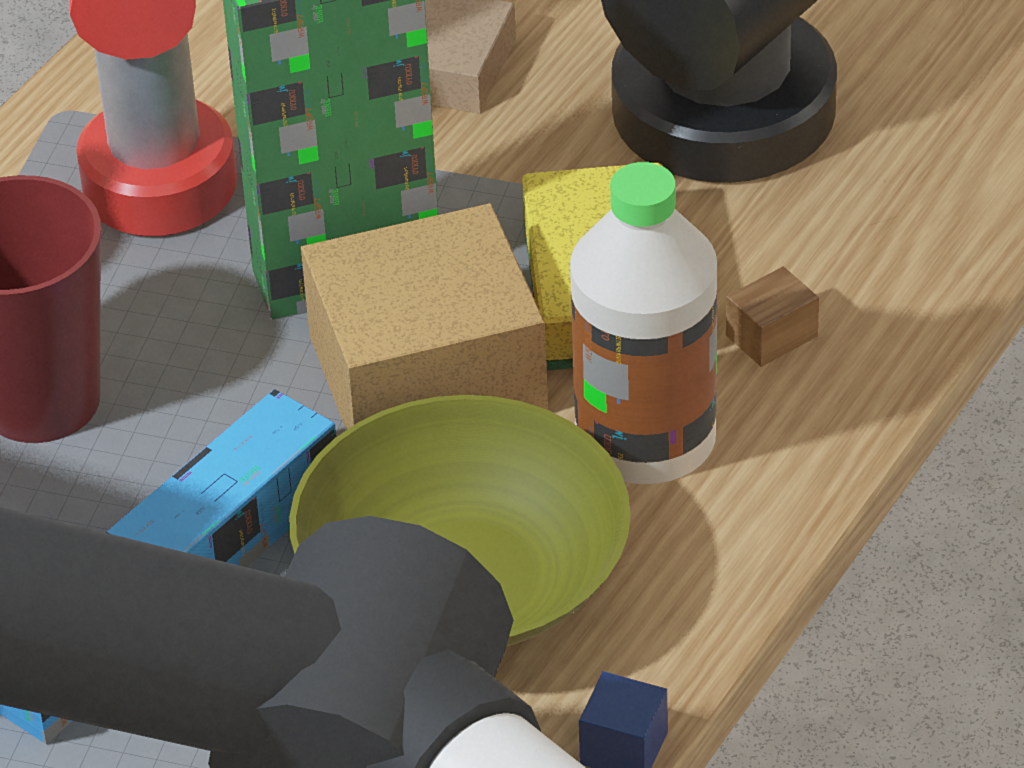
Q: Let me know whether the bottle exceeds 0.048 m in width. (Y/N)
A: Y.
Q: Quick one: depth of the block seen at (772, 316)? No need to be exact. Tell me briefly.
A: Estimated at 1.9 m.
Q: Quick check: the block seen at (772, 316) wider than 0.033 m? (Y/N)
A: Y.
